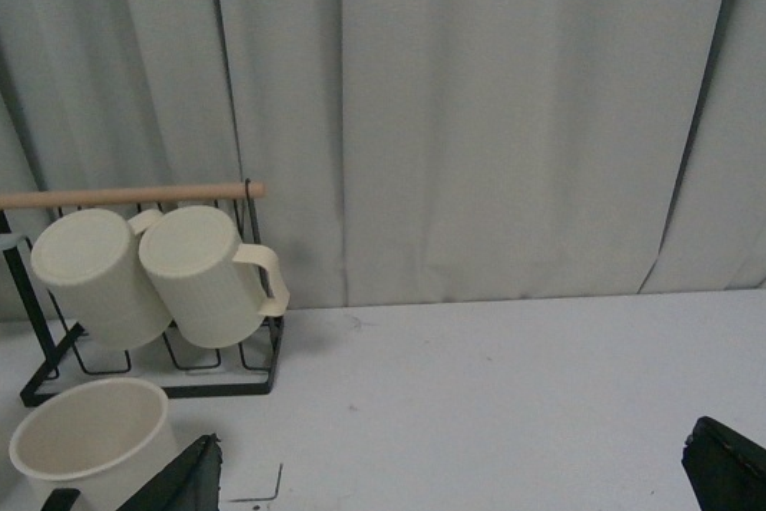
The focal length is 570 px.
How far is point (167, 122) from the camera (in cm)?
50.8
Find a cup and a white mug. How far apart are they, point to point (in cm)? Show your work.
Cup: at (197, 260), depth ≈ 42.7 cm
White mug: at (85, 256), depth ≈ 42.7 cm
Difference across the image ≈ 8.5 cm
Depth difference = 42.7 - 42.7 = 0.0 cm
Total distance = √(difference across the image² + depth difference²) = √(8.5² + 0.0²) = 8.5 cm
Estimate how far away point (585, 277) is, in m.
0.65
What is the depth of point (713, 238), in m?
0.61
